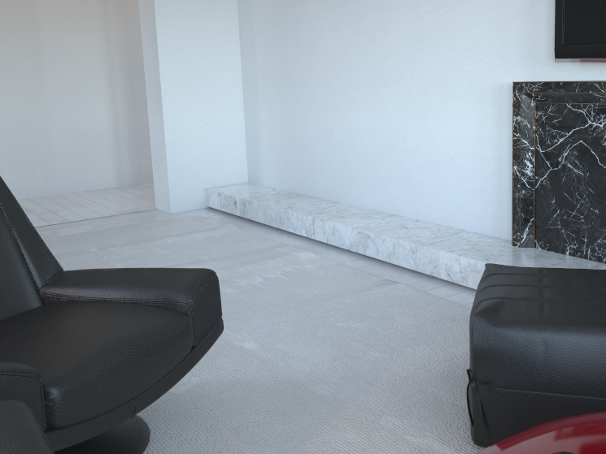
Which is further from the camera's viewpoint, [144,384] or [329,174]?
[329,174]

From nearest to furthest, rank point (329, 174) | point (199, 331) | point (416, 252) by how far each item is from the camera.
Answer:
point (199, 331)
point (416, 252)
point (329, 174)

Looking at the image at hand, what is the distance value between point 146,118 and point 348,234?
350 cm

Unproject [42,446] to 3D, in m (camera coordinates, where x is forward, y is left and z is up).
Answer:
(1.25, 0.44, -0.37)

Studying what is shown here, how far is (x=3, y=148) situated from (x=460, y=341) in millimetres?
4836

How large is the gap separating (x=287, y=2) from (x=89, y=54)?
2.42 m

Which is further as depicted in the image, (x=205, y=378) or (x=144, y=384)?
(x=205, y=378)

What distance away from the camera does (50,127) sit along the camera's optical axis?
6.36 m

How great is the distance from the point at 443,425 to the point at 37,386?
1.11 meters

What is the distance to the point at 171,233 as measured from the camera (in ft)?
15.4

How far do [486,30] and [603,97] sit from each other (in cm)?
76

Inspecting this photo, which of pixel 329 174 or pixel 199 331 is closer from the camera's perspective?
pixel 199 331

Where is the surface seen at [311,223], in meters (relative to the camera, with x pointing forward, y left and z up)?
(4.28, -0.05, 0.02)

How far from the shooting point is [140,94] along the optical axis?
6.75 meters

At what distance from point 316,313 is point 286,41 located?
2.48 metres

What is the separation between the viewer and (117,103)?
6642 mm

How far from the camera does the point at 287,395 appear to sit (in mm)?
2296

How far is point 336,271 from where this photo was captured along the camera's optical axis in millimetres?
3639

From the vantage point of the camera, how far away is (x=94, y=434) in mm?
1748

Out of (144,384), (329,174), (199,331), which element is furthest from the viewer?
(329,174)

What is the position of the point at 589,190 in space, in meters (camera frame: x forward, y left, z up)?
(3.03, -1.22, 0.16)

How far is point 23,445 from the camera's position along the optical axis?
1242mm

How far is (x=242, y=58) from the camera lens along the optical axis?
5.46 meters
